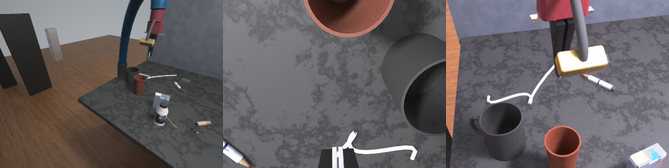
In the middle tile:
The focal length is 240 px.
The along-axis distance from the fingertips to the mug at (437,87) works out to 21.8 cm.
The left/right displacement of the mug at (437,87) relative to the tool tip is 14.6 cm to the right.
